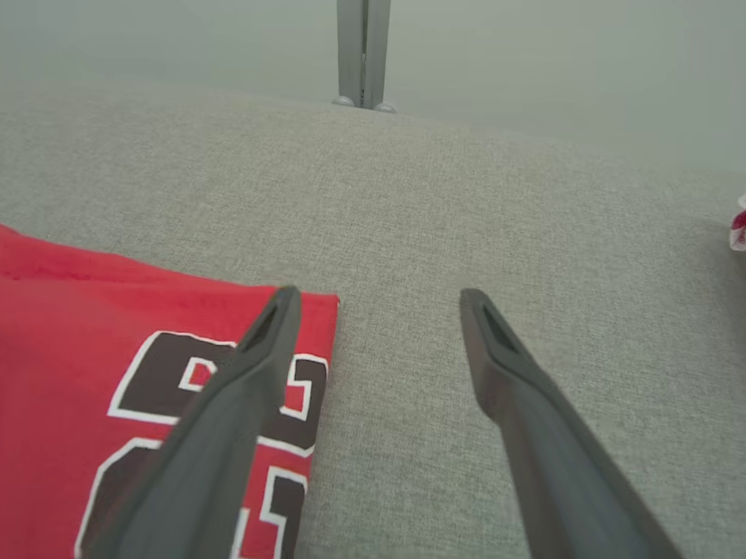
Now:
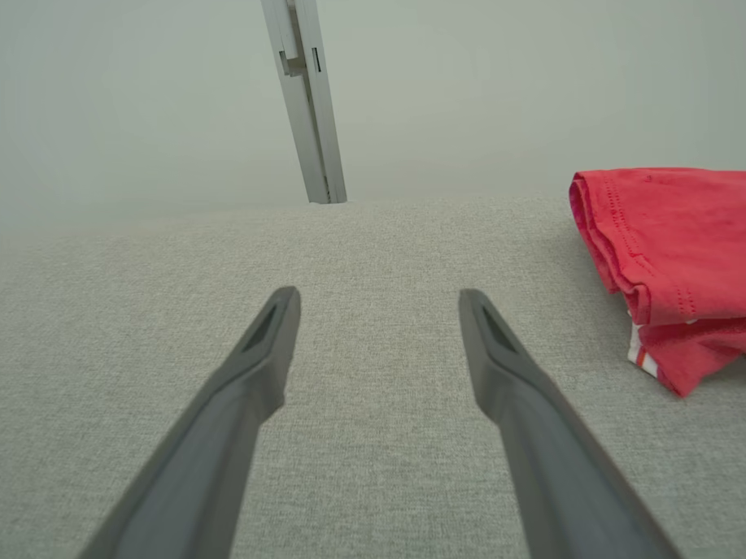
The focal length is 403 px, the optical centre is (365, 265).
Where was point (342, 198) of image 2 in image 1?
[378, 100]
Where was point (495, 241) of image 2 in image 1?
[570, 215]
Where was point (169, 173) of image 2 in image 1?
[182, 24]
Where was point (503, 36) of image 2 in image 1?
out of view
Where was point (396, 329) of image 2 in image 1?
[444, 309]
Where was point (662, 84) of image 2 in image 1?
out of view
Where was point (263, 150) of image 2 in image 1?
[298, 20]
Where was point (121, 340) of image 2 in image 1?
[110, 247]
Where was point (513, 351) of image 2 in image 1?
on the gripper
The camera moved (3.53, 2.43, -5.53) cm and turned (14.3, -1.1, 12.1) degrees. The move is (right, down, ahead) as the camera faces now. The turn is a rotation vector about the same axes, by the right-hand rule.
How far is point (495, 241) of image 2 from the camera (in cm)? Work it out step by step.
Match in image 1: (570, 215)
Lens distortion: small
Corrected for the turn = (570, 215) rotated by (-14.3, 1.1, -12.1) degrees = (573, 273)
Disparity in x = 573 - 495 = 78 px
Pixels from centre = 573 - 365 = 208 px
Depth = (focal length * move right - pixels from centre * move ahead) / disparity = (403 * 3.53 - 208 * (-5.53)) / 78 = (1422.59 - (-1150.24)) / 78 = 2572.83 / 78 = 33.0 cm
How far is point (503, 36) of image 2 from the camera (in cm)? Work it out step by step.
Match in image 1: out of view, so can't triangulate
Depth by eye ≈ 60.4 cm
